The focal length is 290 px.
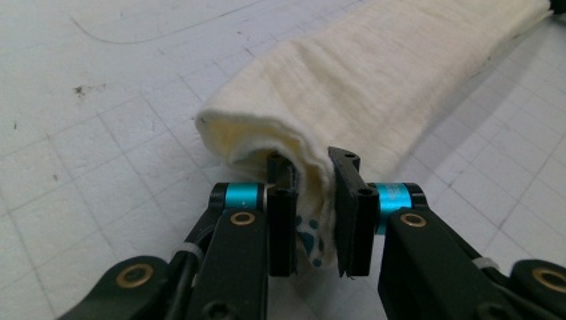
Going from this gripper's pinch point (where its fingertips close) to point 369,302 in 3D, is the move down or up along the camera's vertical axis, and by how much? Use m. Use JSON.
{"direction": "down", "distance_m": 0.040}

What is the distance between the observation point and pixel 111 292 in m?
0.051

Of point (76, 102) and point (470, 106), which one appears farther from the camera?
point (470, 106)

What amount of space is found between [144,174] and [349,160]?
0.077 m

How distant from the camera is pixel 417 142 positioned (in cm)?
13.2

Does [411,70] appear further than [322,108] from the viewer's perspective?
Yes

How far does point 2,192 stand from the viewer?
3.98 inches

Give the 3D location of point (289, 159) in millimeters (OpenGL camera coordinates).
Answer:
(2, 0, -87)

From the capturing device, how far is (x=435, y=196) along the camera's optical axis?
0.400ft

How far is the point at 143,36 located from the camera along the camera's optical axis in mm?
152

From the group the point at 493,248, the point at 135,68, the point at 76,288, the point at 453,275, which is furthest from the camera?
the point at 135,68

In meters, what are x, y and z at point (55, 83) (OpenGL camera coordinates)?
(-0.102, 0.035, -0.129)

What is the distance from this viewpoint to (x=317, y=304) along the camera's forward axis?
3.73 inches

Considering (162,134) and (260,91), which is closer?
(260,91)

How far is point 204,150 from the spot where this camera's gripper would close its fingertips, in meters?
0.044

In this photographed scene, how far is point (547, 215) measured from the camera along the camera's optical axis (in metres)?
0.124

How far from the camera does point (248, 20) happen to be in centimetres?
17.1

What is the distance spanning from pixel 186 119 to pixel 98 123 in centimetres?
3.6

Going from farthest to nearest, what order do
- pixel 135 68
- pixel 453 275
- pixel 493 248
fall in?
1. pixel 135 68
2. pixel 493 248
3. pixel 453 275

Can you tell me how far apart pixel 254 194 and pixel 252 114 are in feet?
0.082

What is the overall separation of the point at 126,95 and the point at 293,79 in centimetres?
7.7

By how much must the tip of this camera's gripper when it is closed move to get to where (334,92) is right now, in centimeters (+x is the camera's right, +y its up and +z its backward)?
(1.1, 3.4, -0.2)

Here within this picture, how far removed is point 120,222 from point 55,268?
2.2cm

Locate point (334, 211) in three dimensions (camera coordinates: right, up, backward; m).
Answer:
(0.015, -0.015, -0.085)

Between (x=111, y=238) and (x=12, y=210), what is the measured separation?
3.6 centimetres

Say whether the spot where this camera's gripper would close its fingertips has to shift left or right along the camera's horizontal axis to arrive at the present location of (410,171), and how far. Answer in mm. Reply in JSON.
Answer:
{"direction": "right", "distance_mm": 43}

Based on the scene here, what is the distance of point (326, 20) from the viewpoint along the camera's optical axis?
180 mm
